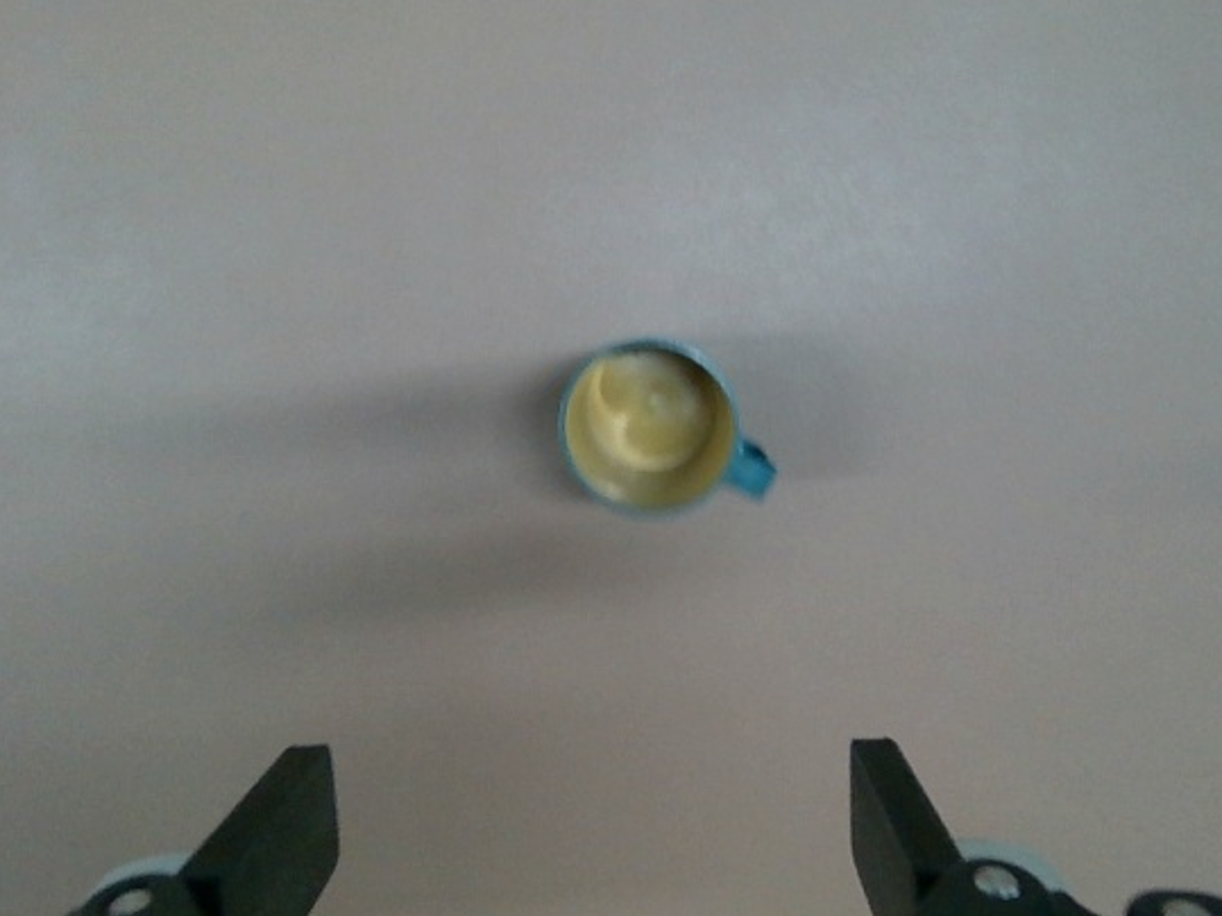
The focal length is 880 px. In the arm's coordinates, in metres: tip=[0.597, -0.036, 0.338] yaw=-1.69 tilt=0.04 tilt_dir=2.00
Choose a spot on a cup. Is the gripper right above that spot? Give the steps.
Cup: at (651, 440)
Spot straight below the gripper: (650, 458)
Gap right in the picture ≈ 0.001 m
Gap up in the picture ≈ 0.010 m
Picture right, in the arm's axes = (cos(yaw), sin(yaw)) = (cos(-1.69), sin(-1.69)) = (-0.119, -0.993)
Picture up, in the arm's axes = (-sin(yaw), cos(yaw)) = (0.993, -0.119)
Move = gap right × picture right + gap up × picture up = 0.001 × (-0.119, -0.993) + 0.010 × (0.993, -0.119) = (0.010, -0.002) m
New position = tip + move = (0.597, -0.036) + (0.010, -0.002) = (0.607, -0.038) m
Length of the move = √(0.010² + (-0.002)²) = 0.010 m
Lined up (within 0.02 m)? 0.010 < 0.02, so yes
